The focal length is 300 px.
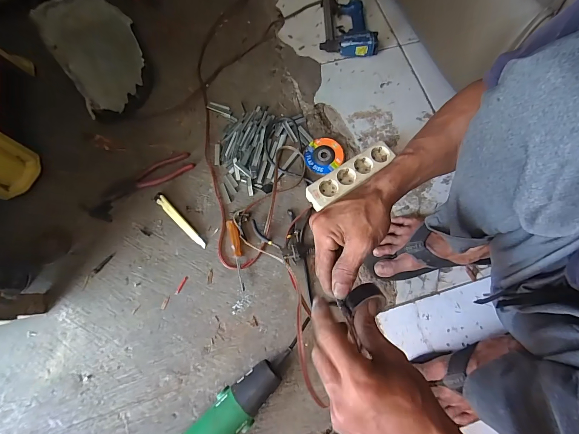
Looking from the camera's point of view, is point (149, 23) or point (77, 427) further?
point (149, 23)

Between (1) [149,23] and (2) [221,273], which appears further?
(1) [149,23]

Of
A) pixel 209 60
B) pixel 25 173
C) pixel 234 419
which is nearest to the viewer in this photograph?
pixel 234 419

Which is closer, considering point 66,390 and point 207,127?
point 66,390

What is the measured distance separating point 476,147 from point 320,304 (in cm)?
19.8

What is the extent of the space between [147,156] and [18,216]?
0.296 m

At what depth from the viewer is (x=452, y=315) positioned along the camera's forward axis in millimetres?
555

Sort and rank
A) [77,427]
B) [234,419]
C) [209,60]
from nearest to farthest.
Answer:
1. [234,419]
2. [77,427]
3. [209,60]

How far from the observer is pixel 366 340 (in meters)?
0.283

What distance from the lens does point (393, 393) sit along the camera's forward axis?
0.786 ft

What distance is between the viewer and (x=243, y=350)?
571mm

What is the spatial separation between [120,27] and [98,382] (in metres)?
0.817

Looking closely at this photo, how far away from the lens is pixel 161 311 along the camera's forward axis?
59.8cm

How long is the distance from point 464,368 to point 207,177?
60.2 centimetres

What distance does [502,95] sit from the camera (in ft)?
0.708

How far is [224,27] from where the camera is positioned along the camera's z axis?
2.585 ft

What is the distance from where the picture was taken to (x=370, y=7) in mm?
800

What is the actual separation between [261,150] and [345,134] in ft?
0.643

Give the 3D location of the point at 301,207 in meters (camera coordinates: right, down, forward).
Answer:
(0.027, -0.022, 0.639)

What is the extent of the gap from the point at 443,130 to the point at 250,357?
1.610 ft

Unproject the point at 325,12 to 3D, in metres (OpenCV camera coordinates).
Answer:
(0.098, -0.553, 0.783)

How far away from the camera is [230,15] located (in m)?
0.795

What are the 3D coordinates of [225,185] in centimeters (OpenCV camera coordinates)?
(-13.7, -7.1, 66.4)
